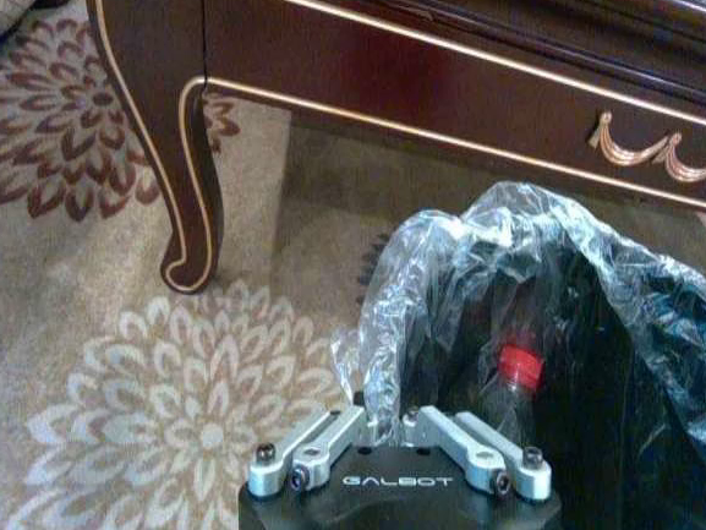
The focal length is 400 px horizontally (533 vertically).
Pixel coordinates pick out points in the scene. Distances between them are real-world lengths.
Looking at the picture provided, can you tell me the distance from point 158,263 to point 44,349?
187mm

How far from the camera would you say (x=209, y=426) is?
583 millimetres

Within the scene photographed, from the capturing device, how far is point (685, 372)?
0.677 feet

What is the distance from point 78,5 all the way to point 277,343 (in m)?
0.935

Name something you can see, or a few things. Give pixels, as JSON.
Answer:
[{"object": "plastic bottle", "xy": [516, 382]}]

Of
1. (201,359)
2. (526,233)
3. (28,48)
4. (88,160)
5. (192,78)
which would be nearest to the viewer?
(526,233)

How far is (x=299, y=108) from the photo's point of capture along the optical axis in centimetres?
49.9

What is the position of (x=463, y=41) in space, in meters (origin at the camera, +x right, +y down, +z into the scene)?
(0.127, -0.194, 0.453)

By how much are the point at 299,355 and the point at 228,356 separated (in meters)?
0.114

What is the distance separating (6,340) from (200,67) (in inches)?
17.02

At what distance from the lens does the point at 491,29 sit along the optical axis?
445mm

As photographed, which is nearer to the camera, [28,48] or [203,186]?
[203,186]

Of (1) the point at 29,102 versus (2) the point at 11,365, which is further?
(1) the point at 29,102

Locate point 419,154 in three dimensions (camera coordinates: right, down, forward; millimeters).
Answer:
(177, -223, 1061)

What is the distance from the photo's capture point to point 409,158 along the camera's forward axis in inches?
40.96

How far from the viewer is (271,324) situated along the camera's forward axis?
2.272ft

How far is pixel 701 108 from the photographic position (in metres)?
0.503

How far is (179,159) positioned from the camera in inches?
21.28
